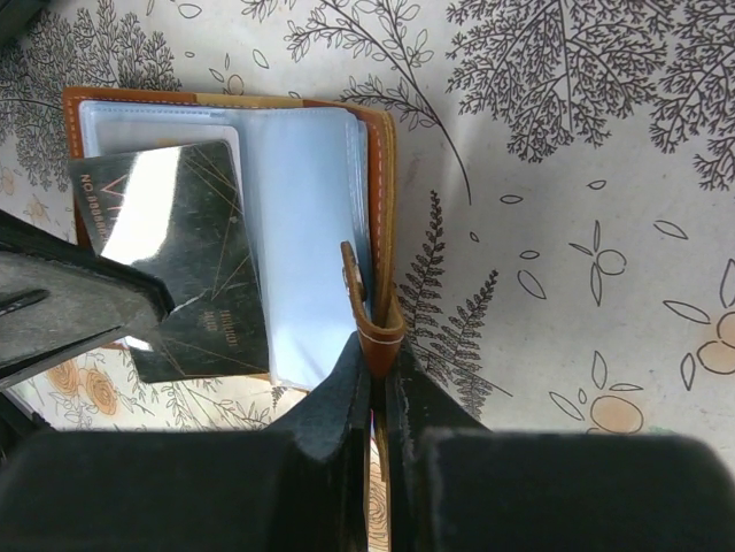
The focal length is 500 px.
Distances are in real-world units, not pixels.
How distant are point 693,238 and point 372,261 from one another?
7.7cm

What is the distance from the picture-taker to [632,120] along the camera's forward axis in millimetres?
111

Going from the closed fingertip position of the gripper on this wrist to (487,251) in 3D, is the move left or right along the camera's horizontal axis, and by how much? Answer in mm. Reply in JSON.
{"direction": "right", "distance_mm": 30}

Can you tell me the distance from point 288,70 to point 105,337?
0.111m

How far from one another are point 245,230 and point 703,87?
13.0cm

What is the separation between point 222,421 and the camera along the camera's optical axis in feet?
0.728

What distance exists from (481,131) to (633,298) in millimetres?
57

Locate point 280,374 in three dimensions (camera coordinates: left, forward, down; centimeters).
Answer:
(3.1, 17.9, 3.5)

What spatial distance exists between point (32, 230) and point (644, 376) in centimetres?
20.0

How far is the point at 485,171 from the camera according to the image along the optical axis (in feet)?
0.435

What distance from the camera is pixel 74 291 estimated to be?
168mm

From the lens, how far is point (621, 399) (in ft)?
0.418

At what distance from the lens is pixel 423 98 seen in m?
0.137

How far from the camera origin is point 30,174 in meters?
0.257

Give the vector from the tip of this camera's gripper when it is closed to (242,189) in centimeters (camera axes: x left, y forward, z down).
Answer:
(4.4, 1.3, -4.8)

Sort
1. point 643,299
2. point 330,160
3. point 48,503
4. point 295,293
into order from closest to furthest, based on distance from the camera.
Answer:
point 48,503 → point 643,299 → point 330,160 → point 295,293

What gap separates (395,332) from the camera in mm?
115

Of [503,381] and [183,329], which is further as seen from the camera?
[183,329]

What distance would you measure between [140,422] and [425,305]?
18.7 centimetres

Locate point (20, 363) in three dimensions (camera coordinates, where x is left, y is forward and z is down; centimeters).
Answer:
(12.0, 17.3, 3.0)

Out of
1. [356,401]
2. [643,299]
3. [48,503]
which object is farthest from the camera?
[643,299]

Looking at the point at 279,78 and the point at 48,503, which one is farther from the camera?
the point at 279,78

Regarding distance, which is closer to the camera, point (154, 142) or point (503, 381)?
point (503, 381)

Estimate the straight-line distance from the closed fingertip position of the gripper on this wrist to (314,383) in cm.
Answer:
3.7

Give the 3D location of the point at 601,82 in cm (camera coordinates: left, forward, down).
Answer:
(-5.4, 11.3, -4.5)

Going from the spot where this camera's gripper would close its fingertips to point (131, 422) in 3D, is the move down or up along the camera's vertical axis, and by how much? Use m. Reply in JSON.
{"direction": "down", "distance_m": 0.058}

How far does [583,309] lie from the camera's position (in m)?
0.127
